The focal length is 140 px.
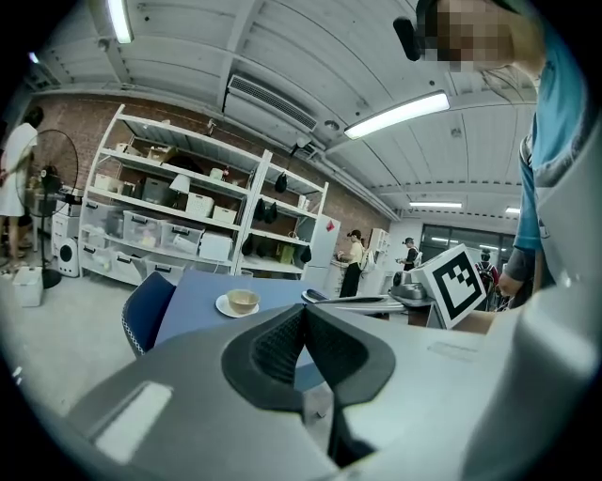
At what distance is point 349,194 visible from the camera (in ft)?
10.880

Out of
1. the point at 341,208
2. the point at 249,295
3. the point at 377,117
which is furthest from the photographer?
the point at 341,208

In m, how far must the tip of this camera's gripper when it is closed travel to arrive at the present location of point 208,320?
0.408

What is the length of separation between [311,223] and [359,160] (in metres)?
1.678

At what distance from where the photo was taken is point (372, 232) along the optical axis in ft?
13.280

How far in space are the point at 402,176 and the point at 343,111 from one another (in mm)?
1885

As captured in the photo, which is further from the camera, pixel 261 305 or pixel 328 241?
pixel 328 241

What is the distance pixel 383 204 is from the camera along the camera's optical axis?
11.209 feet

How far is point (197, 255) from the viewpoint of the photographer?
1.247 m

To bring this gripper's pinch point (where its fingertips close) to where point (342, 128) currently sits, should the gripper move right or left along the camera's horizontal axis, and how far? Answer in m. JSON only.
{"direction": "right", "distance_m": 0.593}

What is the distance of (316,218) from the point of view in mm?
2032

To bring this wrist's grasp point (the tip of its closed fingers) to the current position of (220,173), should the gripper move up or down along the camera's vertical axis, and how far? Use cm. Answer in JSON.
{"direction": "up", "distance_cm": 81.6}

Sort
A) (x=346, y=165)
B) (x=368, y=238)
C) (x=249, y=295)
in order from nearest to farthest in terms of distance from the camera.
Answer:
(x=249, y=295) → (x=346, y=165) → (x=368, y=238)

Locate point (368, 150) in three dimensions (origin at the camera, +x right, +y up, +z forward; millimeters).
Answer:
(1136, 1534, 2152)

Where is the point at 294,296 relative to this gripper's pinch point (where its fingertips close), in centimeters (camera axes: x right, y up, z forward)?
(-5.3, -24.7, 57.9)

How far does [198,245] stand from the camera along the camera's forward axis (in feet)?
4.107

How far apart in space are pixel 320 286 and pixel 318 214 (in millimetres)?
1224

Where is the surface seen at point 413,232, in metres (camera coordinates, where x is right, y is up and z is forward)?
(3.609, 0.163, 4.003)

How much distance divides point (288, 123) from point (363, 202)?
9.191 feet

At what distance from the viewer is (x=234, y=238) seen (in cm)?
195.7

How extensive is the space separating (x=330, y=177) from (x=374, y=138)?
1238mm

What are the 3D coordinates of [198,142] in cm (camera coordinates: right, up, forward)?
(-119.6, 109.0, 122.0)

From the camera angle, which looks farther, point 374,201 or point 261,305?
point 374,201

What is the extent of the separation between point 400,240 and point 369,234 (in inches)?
55.45

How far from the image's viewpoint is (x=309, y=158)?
2.324 metres

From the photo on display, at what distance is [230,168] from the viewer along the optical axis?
1.838 meters
